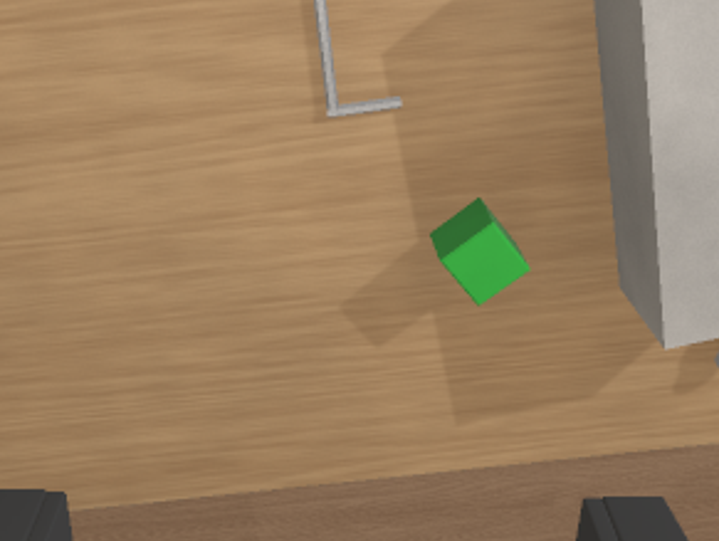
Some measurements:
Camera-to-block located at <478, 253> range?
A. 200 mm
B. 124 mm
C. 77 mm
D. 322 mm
D
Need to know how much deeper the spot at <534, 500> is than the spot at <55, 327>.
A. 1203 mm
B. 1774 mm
A
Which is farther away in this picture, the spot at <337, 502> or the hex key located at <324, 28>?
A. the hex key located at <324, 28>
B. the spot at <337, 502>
B
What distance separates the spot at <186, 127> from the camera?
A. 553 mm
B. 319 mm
B
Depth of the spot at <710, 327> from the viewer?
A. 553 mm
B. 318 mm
B
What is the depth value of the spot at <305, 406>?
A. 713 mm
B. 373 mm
B
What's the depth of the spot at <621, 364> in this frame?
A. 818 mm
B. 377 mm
B
